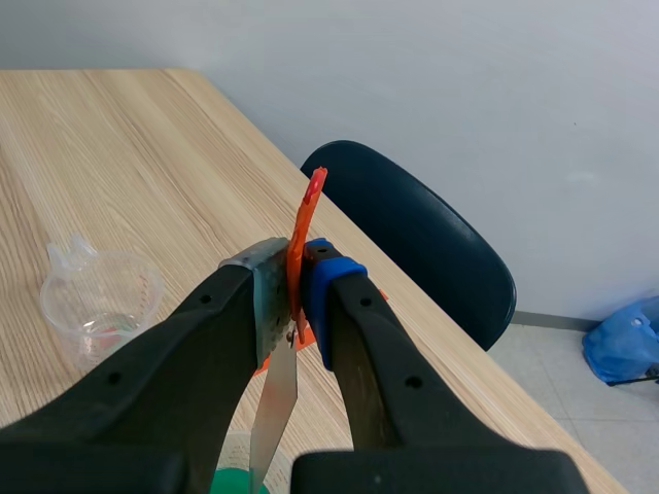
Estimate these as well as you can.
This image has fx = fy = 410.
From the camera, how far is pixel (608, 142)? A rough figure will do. 109 cm.
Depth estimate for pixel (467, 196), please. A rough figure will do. 119 cm.
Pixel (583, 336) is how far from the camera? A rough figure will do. 182 cm.
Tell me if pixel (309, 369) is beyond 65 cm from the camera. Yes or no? No.
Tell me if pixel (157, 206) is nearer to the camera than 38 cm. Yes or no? No.
